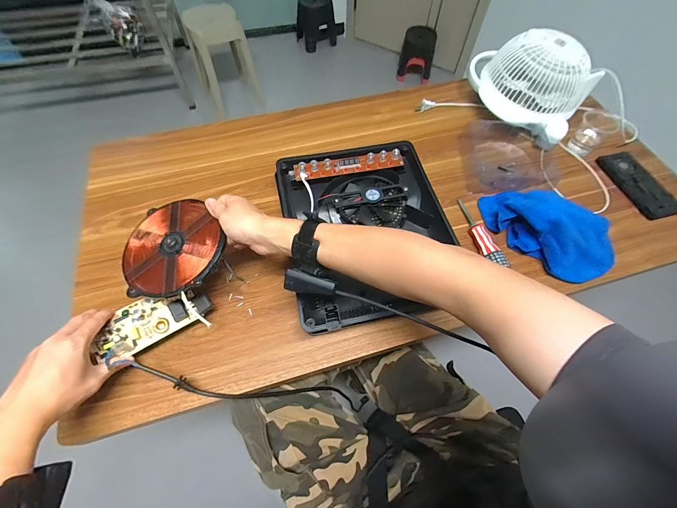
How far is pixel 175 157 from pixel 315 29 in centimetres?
217.1

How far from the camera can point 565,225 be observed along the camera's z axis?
0.516m

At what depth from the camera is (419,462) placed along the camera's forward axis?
50.5 cm

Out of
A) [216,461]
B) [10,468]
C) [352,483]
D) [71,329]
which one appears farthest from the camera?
[216,461]

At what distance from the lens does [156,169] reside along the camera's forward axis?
666 millimetres

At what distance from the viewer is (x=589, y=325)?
9.04 inches

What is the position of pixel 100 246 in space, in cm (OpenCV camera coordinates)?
(-43.1, -1.3, 56.2)

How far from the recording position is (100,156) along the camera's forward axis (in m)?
0.659

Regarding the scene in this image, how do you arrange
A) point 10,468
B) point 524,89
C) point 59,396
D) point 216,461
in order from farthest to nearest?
point 216,461
point 524,89
point 59,396
point 10,468

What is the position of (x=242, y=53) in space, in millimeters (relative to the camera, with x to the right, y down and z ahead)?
(-558, -1164, 1803)

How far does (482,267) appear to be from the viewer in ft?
0.936

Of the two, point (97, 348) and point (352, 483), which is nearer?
point (97, 348)

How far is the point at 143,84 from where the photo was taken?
1843 mm

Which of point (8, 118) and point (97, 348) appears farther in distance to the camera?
point (8, 118)

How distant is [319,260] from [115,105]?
2214 millimetres

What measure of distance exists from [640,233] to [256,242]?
679mm

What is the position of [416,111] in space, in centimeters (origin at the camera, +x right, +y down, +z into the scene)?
(19.5, -35.6, 77.5)

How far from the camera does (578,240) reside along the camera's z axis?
52.3 centimetres

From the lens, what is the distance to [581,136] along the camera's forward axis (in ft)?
2.389

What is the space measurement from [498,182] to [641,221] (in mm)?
260

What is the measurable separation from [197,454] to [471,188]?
1.143 metres

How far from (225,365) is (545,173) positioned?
0.735 meters

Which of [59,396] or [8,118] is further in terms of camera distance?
[8,118]
